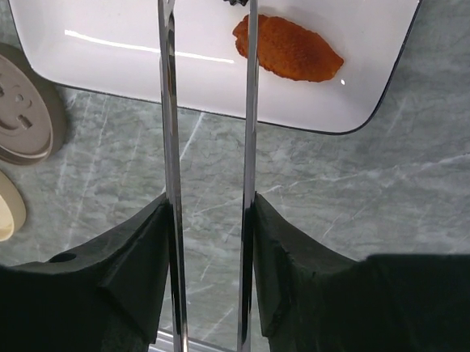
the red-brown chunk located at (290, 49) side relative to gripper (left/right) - right
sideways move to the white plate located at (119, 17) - 6.8 cm to the left
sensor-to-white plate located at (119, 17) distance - 21.9 cm
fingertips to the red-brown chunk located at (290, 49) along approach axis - 8.9 cm
